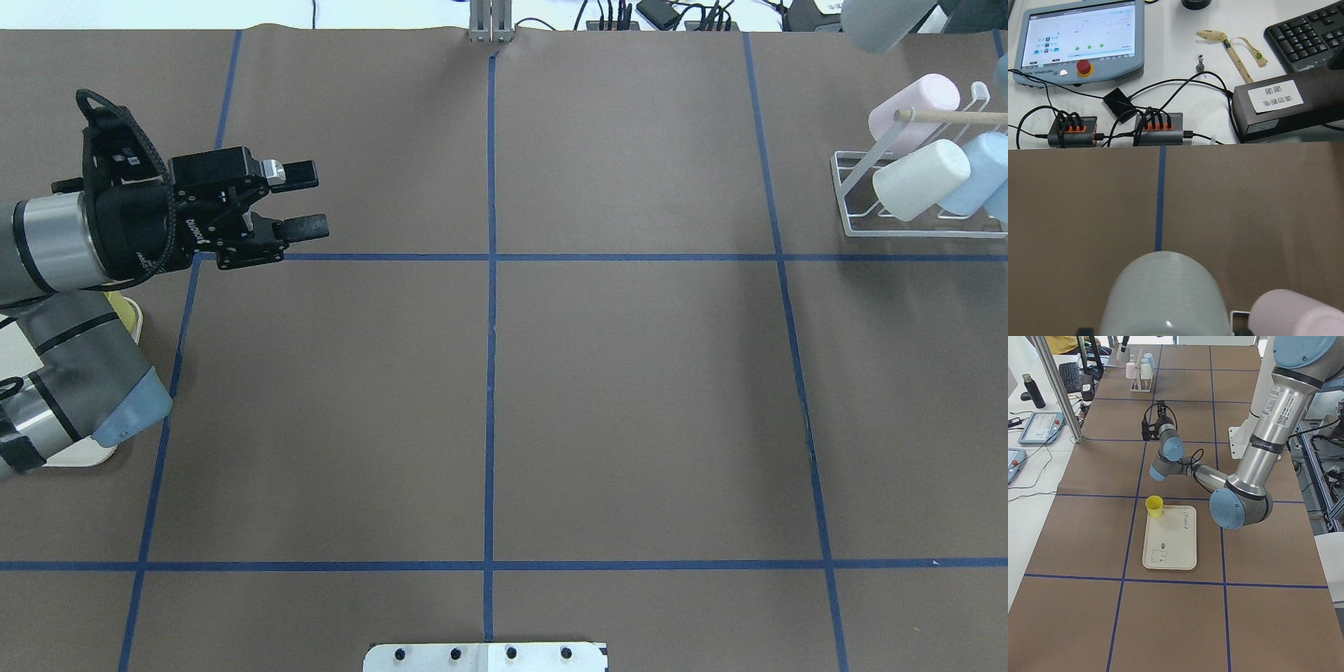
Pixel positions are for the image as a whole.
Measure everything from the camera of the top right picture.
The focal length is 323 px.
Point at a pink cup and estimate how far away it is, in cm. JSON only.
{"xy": [1306, 313], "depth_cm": 26.8}
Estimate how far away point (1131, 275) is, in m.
0.195
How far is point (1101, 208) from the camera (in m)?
0.496
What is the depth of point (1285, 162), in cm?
47.5
